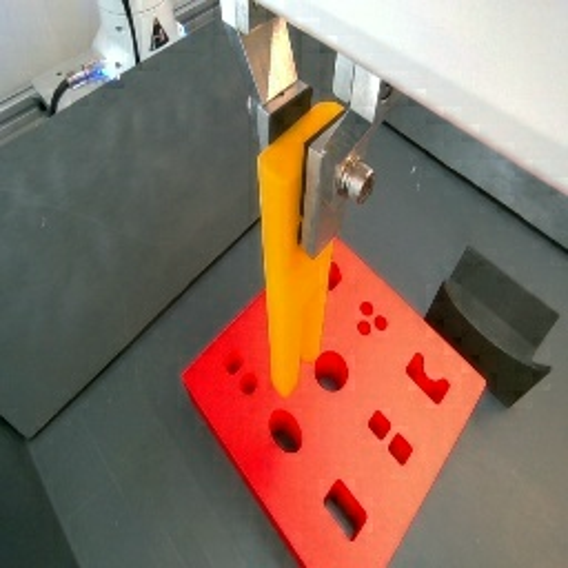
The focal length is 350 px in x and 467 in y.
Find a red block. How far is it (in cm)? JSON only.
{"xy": [342, 467], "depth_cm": 32.5}
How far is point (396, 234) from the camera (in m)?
0.52
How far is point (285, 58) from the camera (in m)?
0.13
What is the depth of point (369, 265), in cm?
49.0
